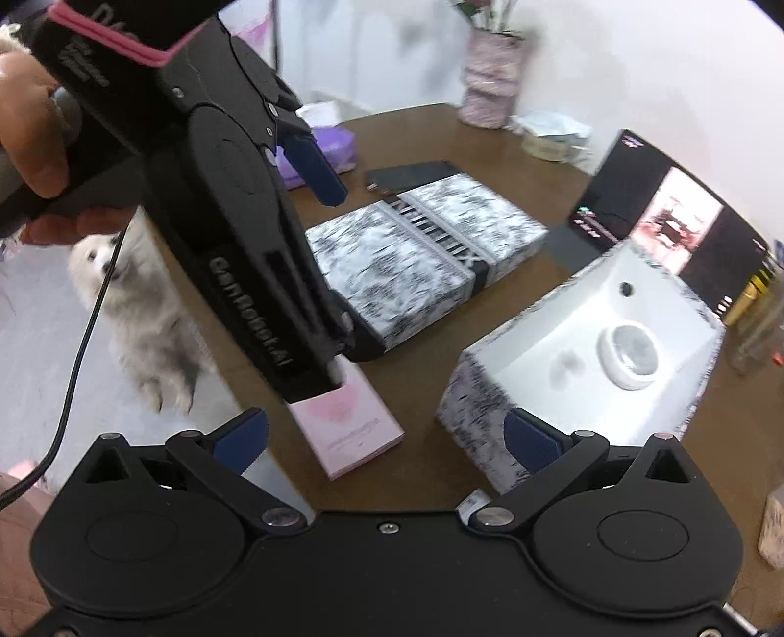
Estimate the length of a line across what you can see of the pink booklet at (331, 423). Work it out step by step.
True span: about 6.8 cm
Endpoints: (307, 440), (377, 394)
Span in pixels = sqrt((377 - 307)^2 + (440 - 394)^2) = 84 px
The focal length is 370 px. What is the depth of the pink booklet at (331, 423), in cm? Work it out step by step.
Depth = focal length * true span / span in pixels = 370 * 6.8 / 84 = 30.0 cm
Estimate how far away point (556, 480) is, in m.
0.065
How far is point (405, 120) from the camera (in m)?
0.724
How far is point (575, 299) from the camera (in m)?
0.343
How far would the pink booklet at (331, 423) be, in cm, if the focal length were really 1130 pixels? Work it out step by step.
Depth = focal length * true span / span in pixels = 1130 * 6.8 / 84 = 91.5 cm
